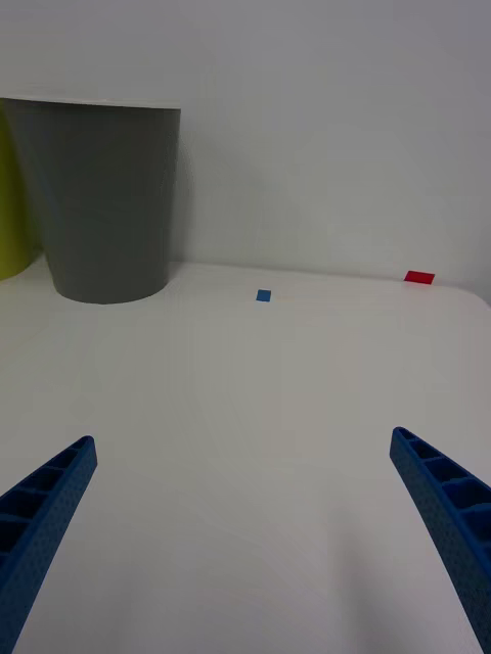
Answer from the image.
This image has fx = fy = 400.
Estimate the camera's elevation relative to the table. 23.3 cm
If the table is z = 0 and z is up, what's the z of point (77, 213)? 11.6 cm
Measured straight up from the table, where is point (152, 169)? 16.4 cm
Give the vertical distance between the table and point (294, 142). 19.4 cm
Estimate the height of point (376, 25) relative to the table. 33.3 cm
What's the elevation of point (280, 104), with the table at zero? 24.0 cm
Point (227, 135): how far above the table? 19.7 cm
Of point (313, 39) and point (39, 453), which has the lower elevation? Point (39, 453)
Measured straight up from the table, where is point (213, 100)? 23.9 cm
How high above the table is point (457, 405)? 0.0 cm
